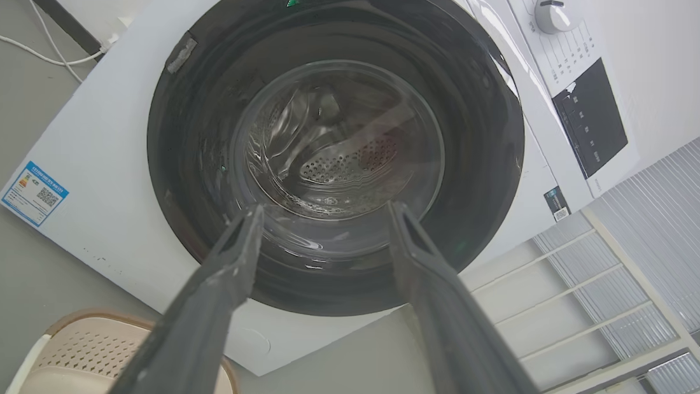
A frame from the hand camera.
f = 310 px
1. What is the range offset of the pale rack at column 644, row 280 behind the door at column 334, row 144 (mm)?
949 millimetres
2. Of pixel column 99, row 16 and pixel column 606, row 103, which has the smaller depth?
pixel column 606, row 103
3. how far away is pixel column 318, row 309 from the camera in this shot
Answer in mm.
519 millimetres
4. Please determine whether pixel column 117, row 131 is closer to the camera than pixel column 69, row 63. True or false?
true
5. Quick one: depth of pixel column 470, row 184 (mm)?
442 millimetres
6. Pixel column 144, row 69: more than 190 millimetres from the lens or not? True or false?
true
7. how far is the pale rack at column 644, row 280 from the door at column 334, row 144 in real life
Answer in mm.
1709 millimetres
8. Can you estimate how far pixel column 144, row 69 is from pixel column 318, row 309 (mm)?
430 millimetres
